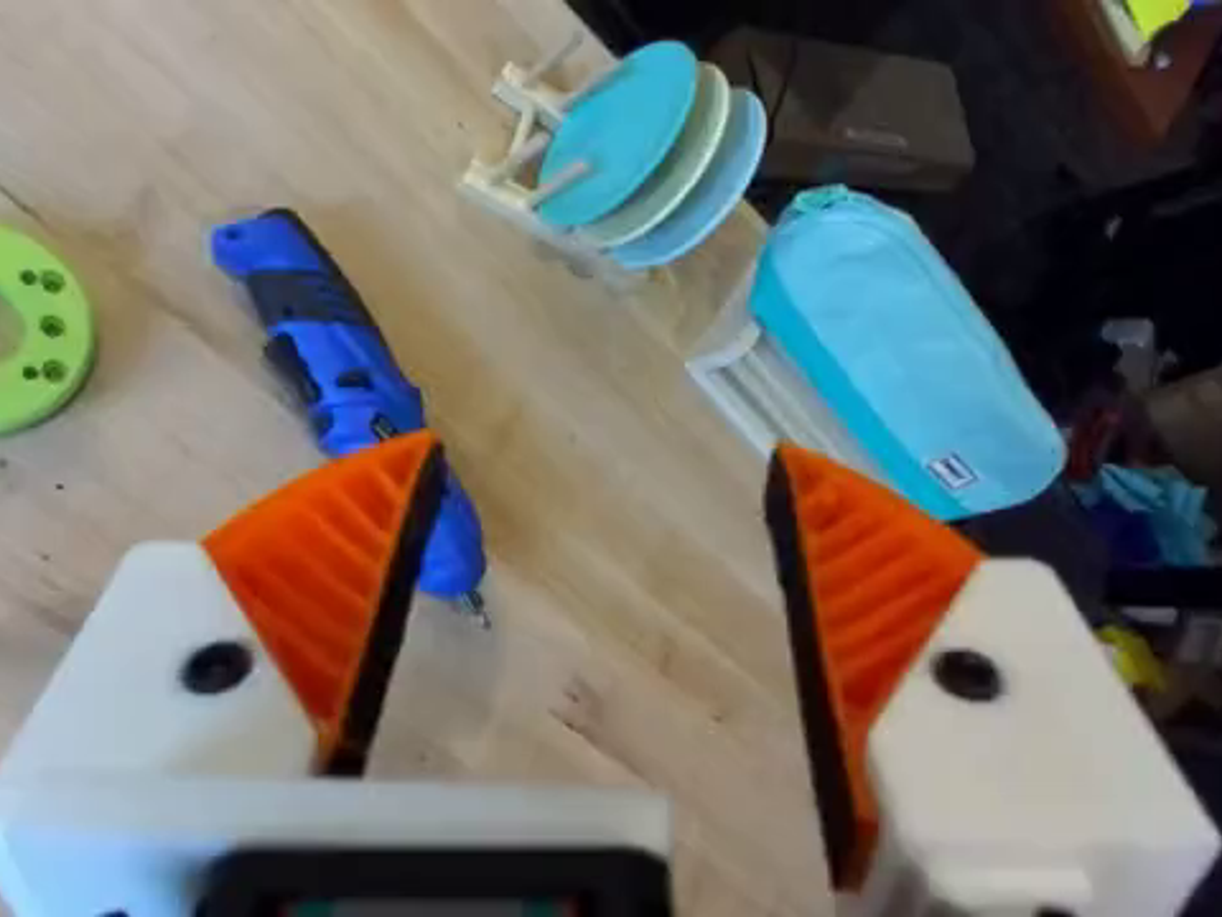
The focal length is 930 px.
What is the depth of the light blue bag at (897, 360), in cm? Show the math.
Physical span ≈ 9.8 cm
Opposite edges: (835, 411), (970, 303)
Apparent span = √((970 − 835)² + (411 − 303)²) = 173 px
Depth = focal length × physical span / apparent span = 930 × 9.8 / 173 = 52.7 cm
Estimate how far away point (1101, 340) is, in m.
2.28
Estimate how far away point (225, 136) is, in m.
0.46
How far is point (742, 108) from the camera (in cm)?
48.4
